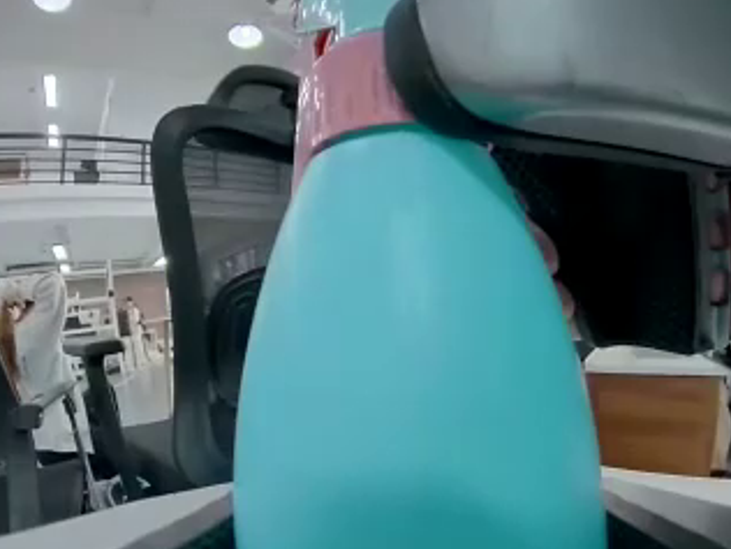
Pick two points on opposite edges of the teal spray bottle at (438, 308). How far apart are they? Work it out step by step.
Physical size ≈ 6.9 cm
Endpoints: (256, 321), (558, 300)
Size in pixels = √((558 - 256)² + (321 - 300)²) = 303 px
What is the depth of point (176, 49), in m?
3.70
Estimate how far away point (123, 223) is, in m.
3.99
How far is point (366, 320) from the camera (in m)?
0.07
